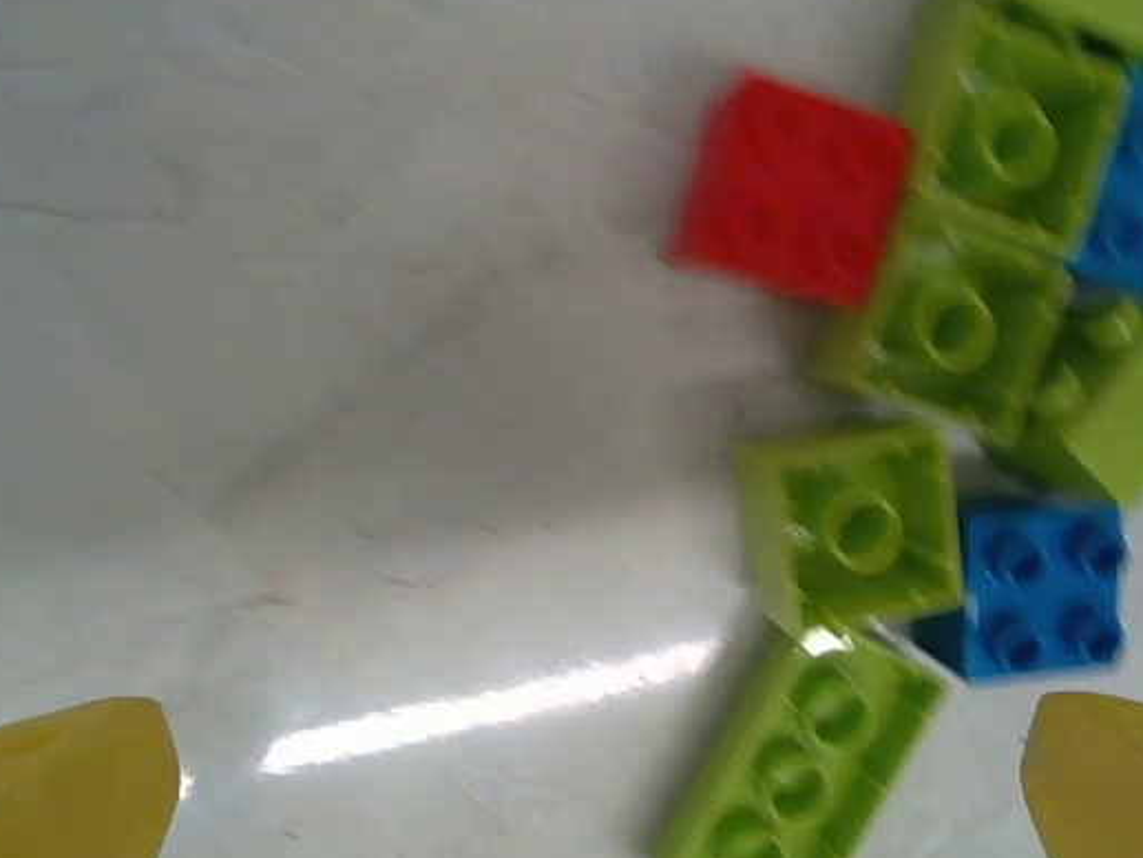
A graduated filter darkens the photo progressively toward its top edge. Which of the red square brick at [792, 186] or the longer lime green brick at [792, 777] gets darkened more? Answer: The red square brick
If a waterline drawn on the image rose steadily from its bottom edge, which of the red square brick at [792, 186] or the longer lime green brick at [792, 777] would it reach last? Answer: The red square brick
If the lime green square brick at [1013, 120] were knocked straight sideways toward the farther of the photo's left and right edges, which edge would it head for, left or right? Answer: Left
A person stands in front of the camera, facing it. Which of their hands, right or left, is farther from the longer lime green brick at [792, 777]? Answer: Right
